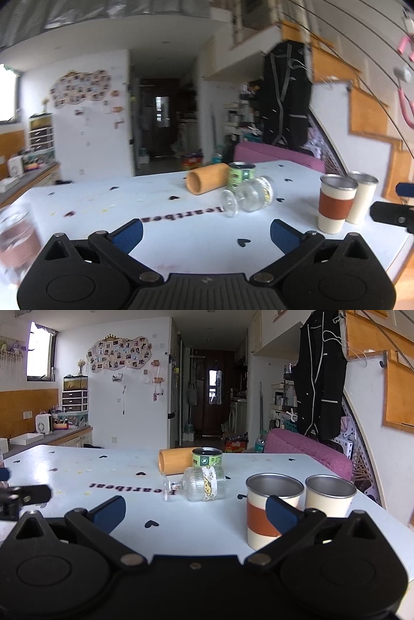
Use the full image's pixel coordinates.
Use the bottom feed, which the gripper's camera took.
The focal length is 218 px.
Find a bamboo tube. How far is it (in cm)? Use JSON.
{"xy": [176, 460], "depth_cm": 58.5}
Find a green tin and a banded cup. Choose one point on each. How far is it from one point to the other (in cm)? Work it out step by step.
Green tin: at (207, 457), depth ≈ 51.3 cm
Banded cup: at (257, 518), depth ≈ 28.0 cm
Gap across the image ≈ 9.2 cm
Depth gap = 51.3 - 28.0 = 23.3 cm
Straight-line distance = √(gap across the image² + depth gap²) = √(9.2² + 23.3²) = 25.1 cm
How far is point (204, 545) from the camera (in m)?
0.315
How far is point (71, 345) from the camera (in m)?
2.566
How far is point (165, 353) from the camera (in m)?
2.610
